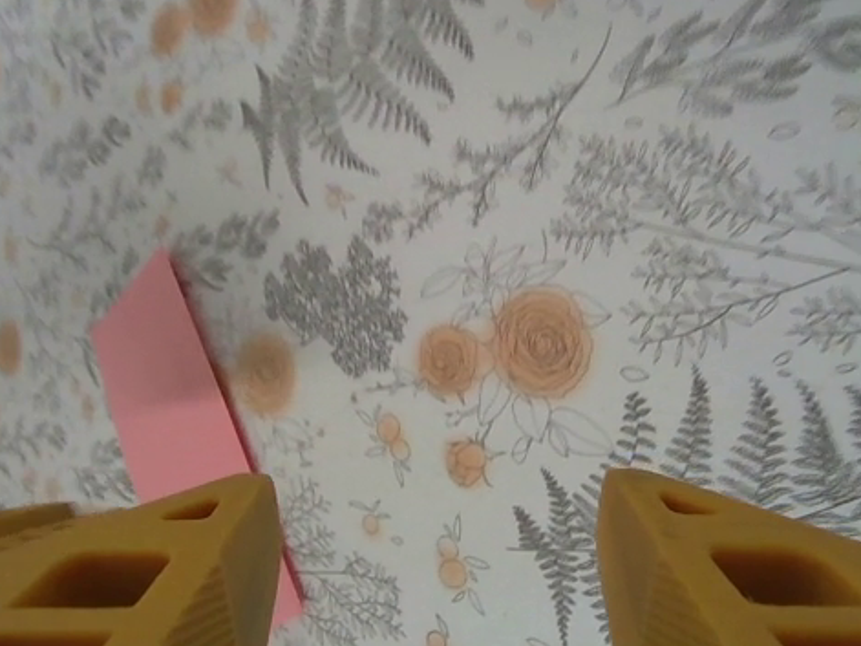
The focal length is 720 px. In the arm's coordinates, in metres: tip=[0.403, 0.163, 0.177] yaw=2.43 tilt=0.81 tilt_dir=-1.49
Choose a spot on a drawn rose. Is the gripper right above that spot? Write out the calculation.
Drawn rose: at (540, 328)
Where the gripper would land: (748, 385)
Offset right in the picture ≈ -0.070 m
Offset up in the picture ≈ 0.016 m
Picture right, in the arm's axes = (cos(yaw), sin(yaw)) = (cos(2.43), sin(2.43)) = (-0.757, 0.653)
Picture up, in the arm's axes = (-sin(yaw), cos(yaw)) = (-0.653, -0.757)
Move = offset right × picture right + offset up × picture up = -0.070 × (-0.757, 0.653) + 0.016 × (-0.653, -0.757) = (0.043, -0.058) m
Goal = tip + move = (0.403, 0.163) + (0.043, -0.058) = (0.446, 0.105) m
Distance to move = √(0.043² + (-0.058)²) = 0.072 m
Lined up (within 0.02 m)? 0.072 ≥ 0.02, so no
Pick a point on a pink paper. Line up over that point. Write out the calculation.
Pink paper: at (167, 403)
Where the gripper would land: (748, 385)
Offset right in the picture ≈ -0.294 m
Offset up in the picture ≈ -0.029 m
Picture right, in the arm's axes = (cos(yaw), sin(yaw)) = (cos(2.43), sin(2.43)) = (-0.757, 0.653)
Picture up, in the arm's axes = (-sin(yaw), cos(yaw)) = (-0.653, -0.757)
Move = offset right × picture right + offset up × picture up = -0.294 × (-0.757, 0.653) + (-0.029) × (-0.653, -0.757) = (0.241, -0.170) m
Goal = tip + move = (0.403, 0.163) + (0.241, -0.170) = (0.644, -0.007) m
Distance to move = √(0.241² + (-0.170)²) = 0.295 m
Lined up to begin with (within 0.02 m)? 0.295 ≥ 0.02, so no
